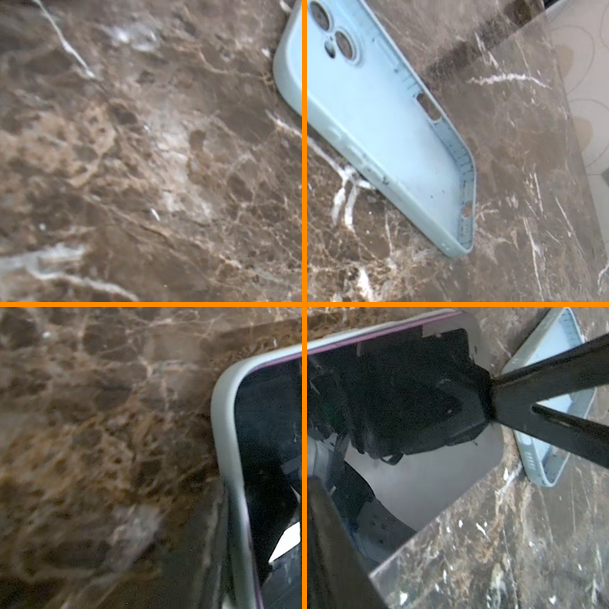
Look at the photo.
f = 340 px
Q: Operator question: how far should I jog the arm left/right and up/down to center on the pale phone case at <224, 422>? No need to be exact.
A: 1 centimeter left / 2 centimeters up
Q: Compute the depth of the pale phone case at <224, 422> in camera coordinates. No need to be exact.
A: 9 centimeters
